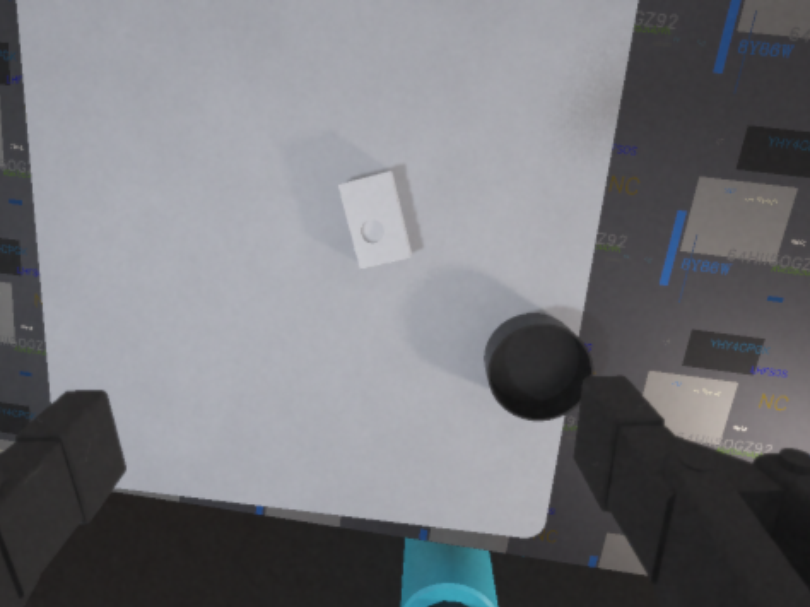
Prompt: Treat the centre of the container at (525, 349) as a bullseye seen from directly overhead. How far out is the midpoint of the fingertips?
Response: 134 millimetres.

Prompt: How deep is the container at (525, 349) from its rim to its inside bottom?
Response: 30 millimetres.

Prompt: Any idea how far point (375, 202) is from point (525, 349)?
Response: 165 millimetres.

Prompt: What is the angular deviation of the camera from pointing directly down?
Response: 13 deg.

